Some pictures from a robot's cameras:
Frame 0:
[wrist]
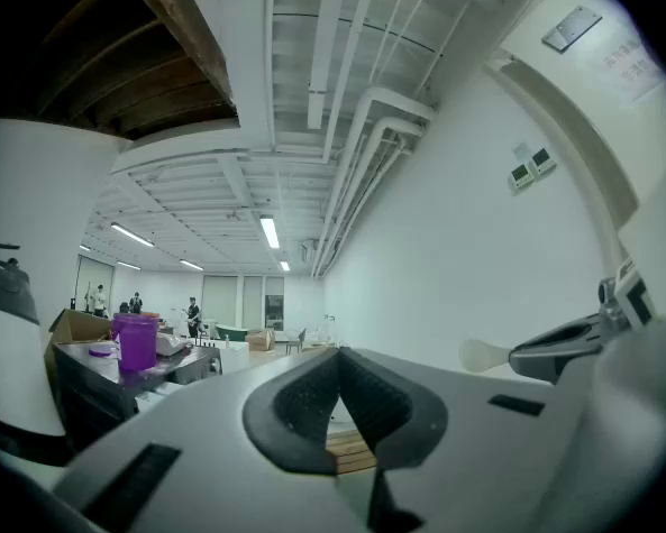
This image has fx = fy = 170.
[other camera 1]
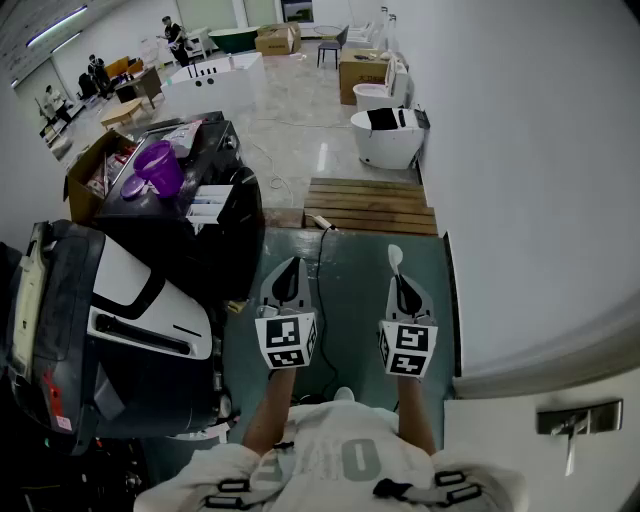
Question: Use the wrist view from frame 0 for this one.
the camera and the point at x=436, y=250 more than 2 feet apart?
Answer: yes

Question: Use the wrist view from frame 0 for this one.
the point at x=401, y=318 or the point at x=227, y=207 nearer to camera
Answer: the point at x=401, y=318

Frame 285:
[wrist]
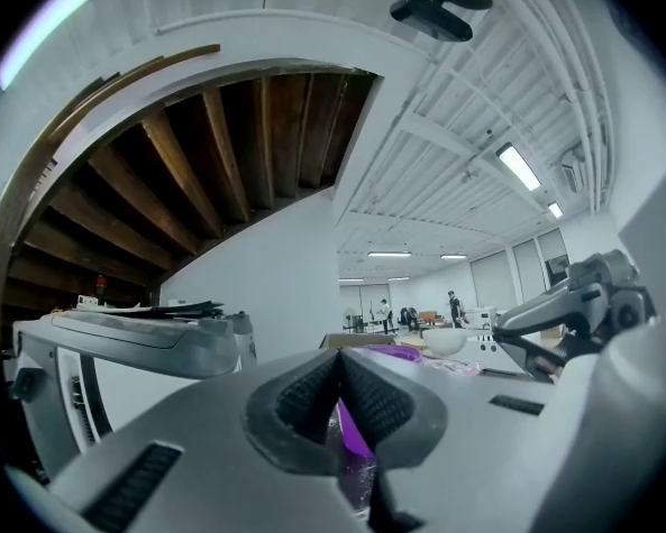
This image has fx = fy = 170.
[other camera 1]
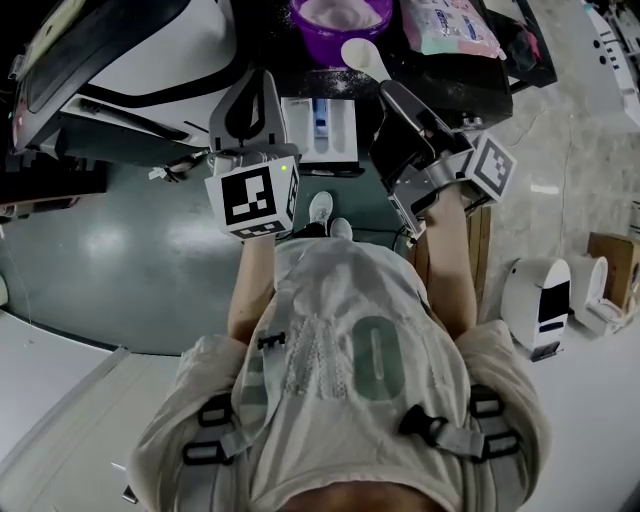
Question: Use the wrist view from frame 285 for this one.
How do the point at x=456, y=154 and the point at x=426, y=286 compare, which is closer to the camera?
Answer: the point at x=456, y=154

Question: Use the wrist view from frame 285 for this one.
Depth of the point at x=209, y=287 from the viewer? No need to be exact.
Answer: 4 feet

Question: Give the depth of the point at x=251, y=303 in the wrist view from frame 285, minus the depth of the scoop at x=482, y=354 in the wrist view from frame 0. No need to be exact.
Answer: 4 feet

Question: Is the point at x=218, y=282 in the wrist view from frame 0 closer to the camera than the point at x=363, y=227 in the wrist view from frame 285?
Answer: no

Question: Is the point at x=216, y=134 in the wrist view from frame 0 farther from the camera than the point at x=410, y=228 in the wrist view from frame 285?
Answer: no

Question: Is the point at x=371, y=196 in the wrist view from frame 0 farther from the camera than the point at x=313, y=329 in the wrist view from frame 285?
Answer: yes

